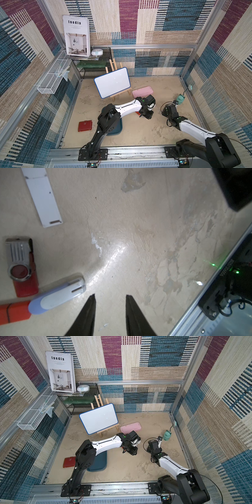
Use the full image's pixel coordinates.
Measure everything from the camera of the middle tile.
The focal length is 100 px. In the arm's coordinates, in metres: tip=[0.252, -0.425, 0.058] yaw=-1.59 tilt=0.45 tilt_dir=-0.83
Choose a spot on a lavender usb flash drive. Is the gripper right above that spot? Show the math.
Lavender usb flash drive: pixel (57, 294)
Where the gripper would land: (102, 280)
Gap right in the picture ≈ -0.052 m
Gap up in the picture ≈ -0.003 m
Picture right, in the arm's axes = (cos(yaw), sin(yaw)) = (cos(-1.59), sin(-1.59)) = (-0.019, -1.000)
Picture up, in the arm's axes = (-sin(yaw), cos(yaw)) = (1.000, -0.019)
Move = gap right · picture right + gap up · picture up = -0.052 · (-0.019, -1.000) + (-0.003) · (1.000, -0.019) = (-0.002, 0.052) m
Goal = tip + move = (0.252, -0.425) + (-0.002, 0.052) = (0.250, -0.373) m
Distance to move = √((-0.002)² + 0.052²) = 0.052 m
Lined up (within 0.02 m)? 0.052 ≥ 0.02, so no
